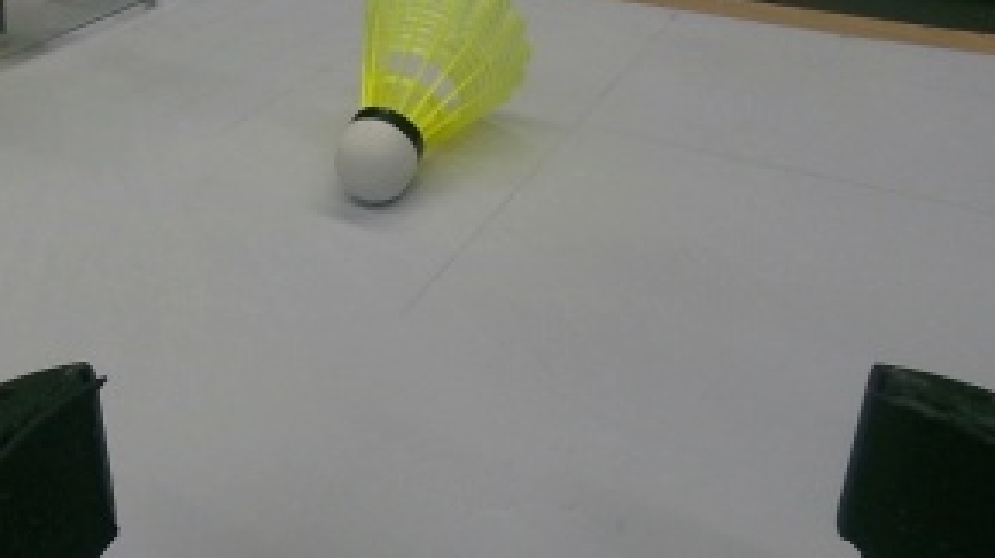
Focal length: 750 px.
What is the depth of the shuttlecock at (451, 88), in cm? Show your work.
Real span ≈ 5.2 cm
Opposite edges: (363, 70), (505, 99)
Span in the image = √((505 − 363)² + (99 − 70)²) = 145 px
Depth = focal length × real span / span in the image = 750 × 5.2 / 145 = 26.9 cm
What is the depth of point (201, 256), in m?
0.232
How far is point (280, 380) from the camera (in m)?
0.191
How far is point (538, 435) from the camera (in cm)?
17.6
